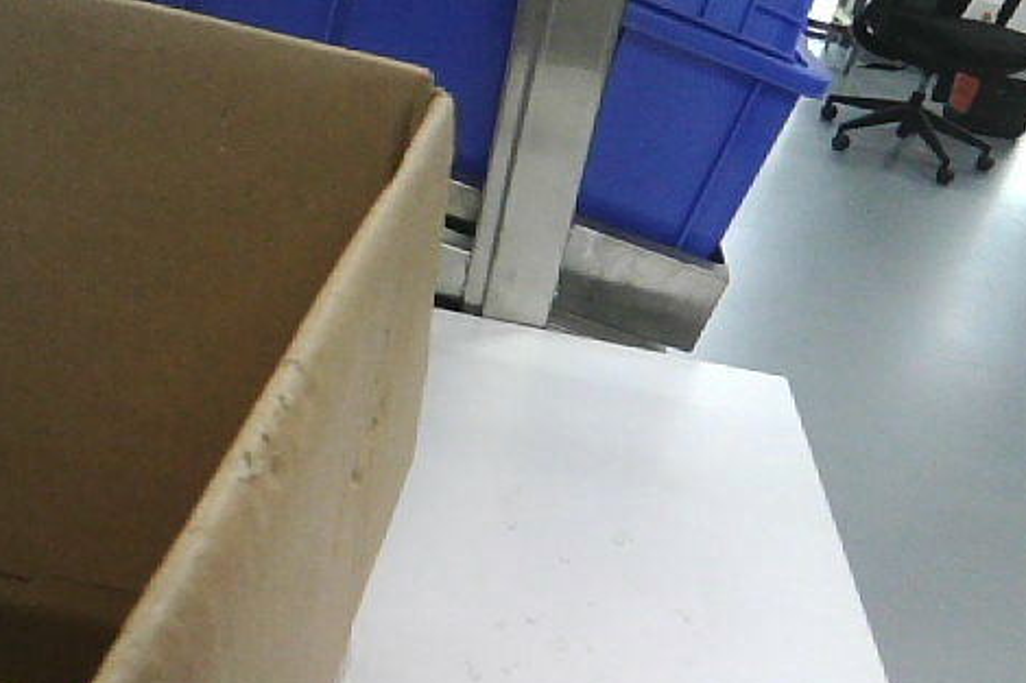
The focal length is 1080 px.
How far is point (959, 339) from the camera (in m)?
2.699
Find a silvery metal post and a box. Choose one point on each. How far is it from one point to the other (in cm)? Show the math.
Silvery metal post: pixel (562, 42), depth ≈ 64.3 cm
Box: pixel (697, 101), depth ≈ 68.3 cm
Offset in the image plane ≈ 9.1 cm
Depth offset = 68.3 − 64.3 = 4.0 cm
Distance = √(offset in the image plane² + depth offset²) = √(9.1² + 4.0²) = 9.9 cm
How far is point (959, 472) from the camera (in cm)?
218.5
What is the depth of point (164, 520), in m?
0.421
